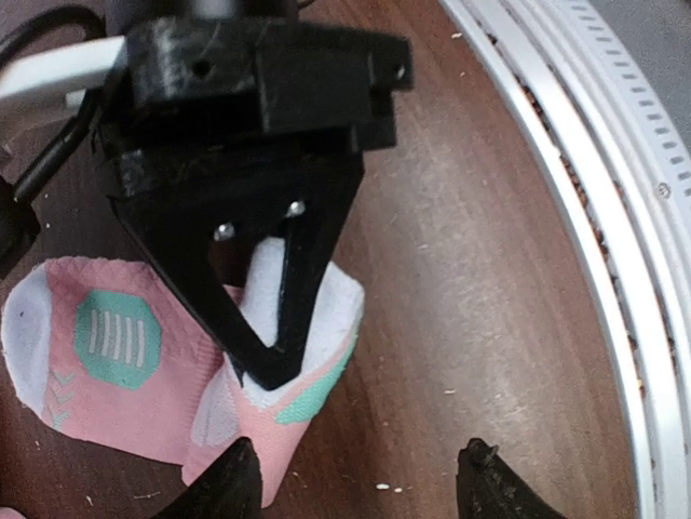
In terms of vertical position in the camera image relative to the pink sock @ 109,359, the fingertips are further down.
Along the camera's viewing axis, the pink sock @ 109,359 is 5 inches out.
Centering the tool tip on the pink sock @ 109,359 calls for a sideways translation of 5 inches left.
